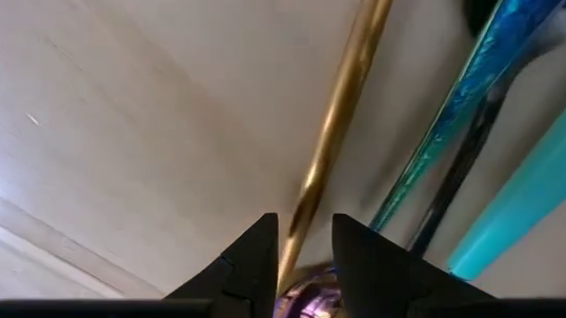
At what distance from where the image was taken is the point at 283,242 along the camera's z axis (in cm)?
12.2

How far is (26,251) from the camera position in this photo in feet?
0.400

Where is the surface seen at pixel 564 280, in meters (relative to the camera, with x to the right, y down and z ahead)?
(0.111, 0.048, 0.133)

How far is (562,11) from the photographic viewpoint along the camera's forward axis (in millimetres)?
84

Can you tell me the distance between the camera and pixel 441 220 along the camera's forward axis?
0.380ft

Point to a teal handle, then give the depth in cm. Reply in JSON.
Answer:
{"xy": [560, 167], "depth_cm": 10.4}

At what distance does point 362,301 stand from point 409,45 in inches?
2.59

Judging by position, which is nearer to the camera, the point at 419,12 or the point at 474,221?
the point at 419,12

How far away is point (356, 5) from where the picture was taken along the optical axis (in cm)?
8.6

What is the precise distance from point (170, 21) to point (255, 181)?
0.052 m

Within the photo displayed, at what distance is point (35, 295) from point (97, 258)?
0.121 feet

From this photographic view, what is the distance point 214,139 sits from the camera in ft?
0.337

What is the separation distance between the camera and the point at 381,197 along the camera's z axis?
11.2cm

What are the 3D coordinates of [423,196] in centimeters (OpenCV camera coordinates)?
(4.6, 1.2, 11.2)

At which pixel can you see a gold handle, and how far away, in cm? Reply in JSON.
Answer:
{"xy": [344, 103], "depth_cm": 9.7}

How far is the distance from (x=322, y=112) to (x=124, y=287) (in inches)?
4.08

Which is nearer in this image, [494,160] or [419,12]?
[419,12]

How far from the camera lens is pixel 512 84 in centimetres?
9.5
